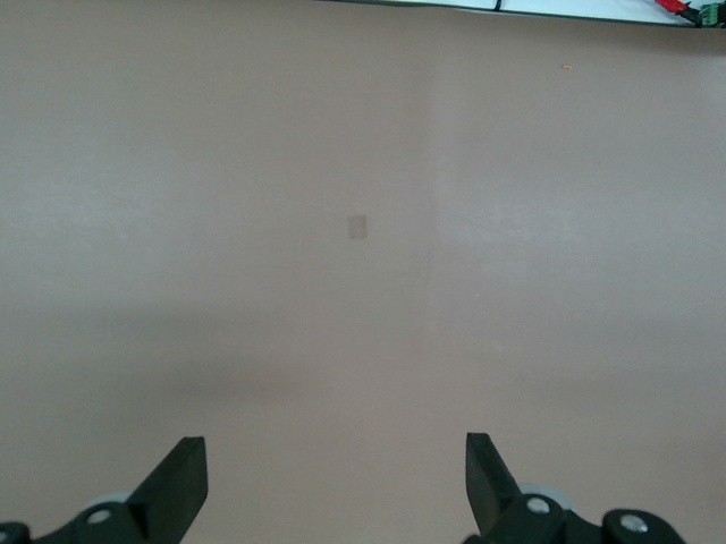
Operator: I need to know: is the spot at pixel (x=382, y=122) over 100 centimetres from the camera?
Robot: No.
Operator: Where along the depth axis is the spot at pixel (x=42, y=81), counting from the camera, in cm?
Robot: Approx. 52.7 centimetres.
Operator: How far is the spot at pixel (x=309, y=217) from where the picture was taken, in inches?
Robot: Approx. 21.7 inches.
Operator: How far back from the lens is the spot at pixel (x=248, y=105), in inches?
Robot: Approx. 21.3 inches.
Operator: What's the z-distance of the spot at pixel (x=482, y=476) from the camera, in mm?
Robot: Approx. 126 millimetres.
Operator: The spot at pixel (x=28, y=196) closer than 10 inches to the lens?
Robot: No.
